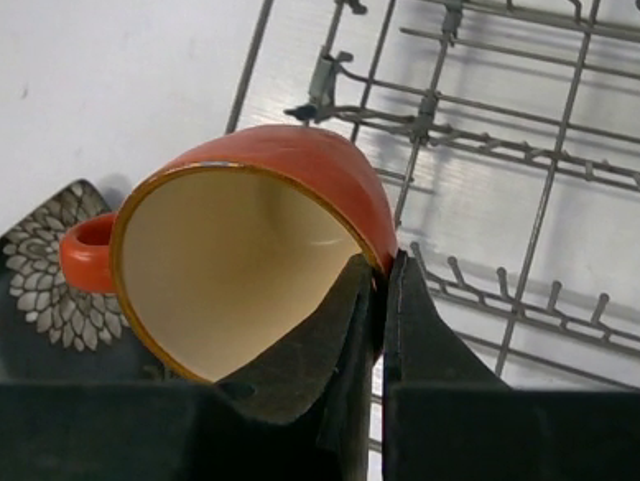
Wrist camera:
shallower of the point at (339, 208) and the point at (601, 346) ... the point at (339, 208)
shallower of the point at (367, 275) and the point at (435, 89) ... the point at (367, 275)
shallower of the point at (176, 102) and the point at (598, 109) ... the point at (598, 109)
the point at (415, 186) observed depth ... 45 centimeters
